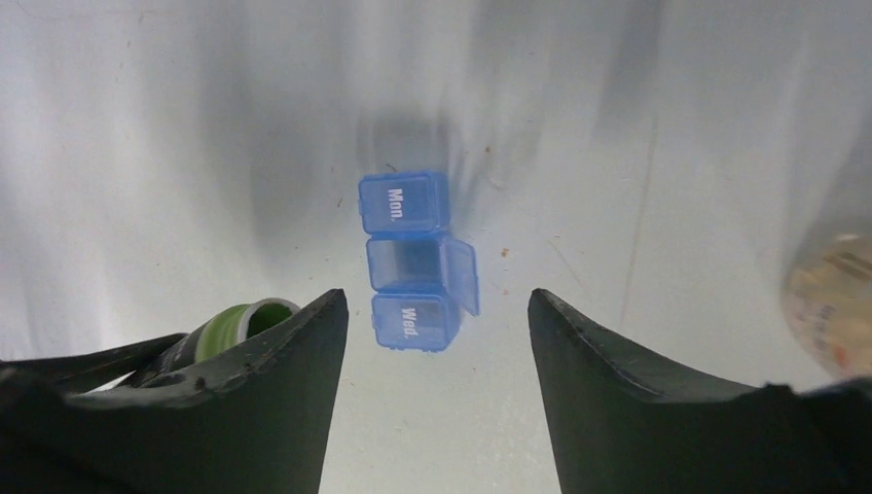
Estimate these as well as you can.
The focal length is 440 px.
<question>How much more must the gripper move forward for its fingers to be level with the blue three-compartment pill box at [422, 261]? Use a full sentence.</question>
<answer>The approach depth from the fingertips to the blue three-compartment pill box at [422, 261] is about 51 mm.</answer>
